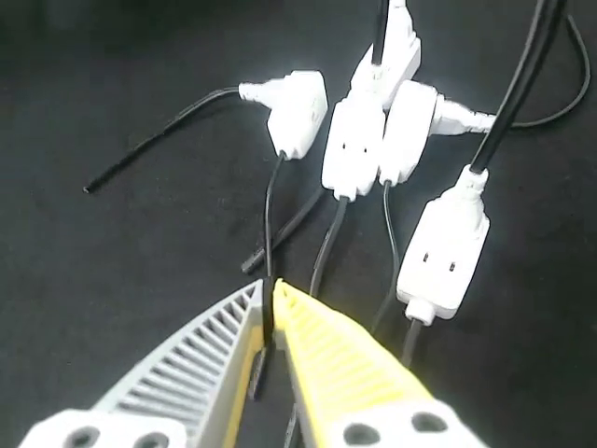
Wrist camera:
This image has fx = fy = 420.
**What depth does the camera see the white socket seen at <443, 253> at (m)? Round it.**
0.19

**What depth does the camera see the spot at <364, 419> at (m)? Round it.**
0.07

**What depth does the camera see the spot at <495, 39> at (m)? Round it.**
0.28

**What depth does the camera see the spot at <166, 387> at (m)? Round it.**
0.08

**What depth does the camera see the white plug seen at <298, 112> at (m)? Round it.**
0.25

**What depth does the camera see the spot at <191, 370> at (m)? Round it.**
0.09

